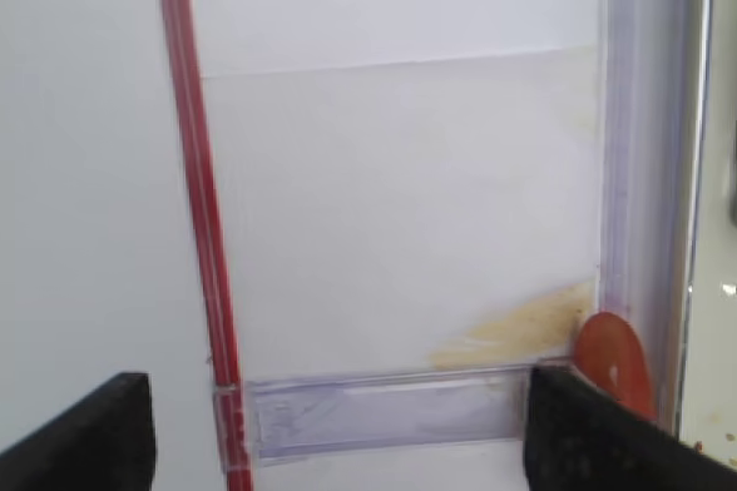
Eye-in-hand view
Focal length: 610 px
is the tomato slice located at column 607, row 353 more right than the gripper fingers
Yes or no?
yes
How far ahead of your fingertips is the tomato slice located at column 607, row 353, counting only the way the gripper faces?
approximately 4.1 inches
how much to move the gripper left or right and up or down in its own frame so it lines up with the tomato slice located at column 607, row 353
right: 4.1 inches; down: 1.8 inches
